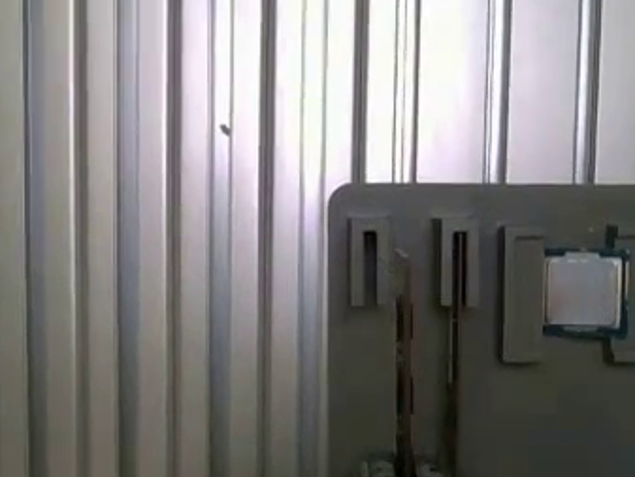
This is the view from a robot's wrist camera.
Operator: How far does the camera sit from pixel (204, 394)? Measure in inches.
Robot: around 12.8 inches
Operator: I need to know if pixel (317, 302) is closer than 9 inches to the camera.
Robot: nope
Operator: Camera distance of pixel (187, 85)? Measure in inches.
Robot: around 12.7 inches
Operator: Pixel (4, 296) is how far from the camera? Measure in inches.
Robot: around 12.8 inches
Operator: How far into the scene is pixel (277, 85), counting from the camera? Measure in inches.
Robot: around 12.6 inches
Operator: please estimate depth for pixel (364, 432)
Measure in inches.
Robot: around 12.5 inches
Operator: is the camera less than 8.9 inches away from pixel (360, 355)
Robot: nope
